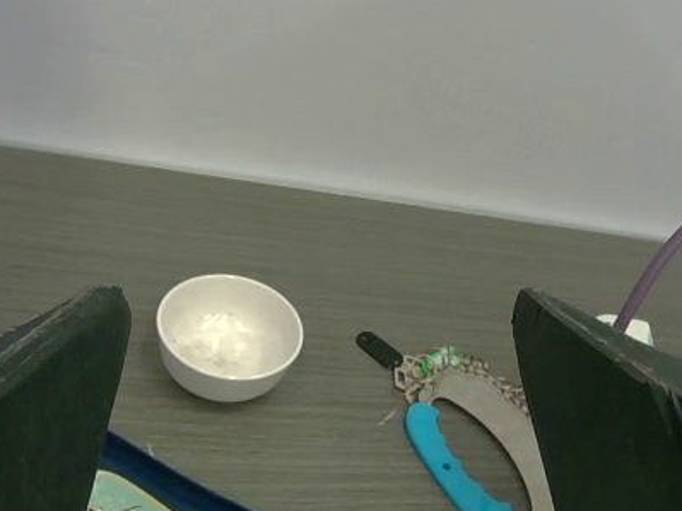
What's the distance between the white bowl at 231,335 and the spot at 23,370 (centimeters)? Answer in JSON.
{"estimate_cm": 44.9}
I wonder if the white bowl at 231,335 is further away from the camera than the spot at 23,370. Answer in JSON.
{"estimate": true}
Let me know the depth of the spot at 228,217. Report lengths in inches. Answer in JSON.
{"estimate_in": 27.3}
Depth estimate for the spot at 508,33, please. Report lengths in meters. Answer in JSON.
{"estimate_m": 0.735}
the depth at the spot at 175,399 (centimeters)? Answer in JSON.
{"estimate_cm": 49.9}
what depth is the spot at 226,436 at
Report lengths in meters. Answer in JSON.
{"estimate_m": 0.486}
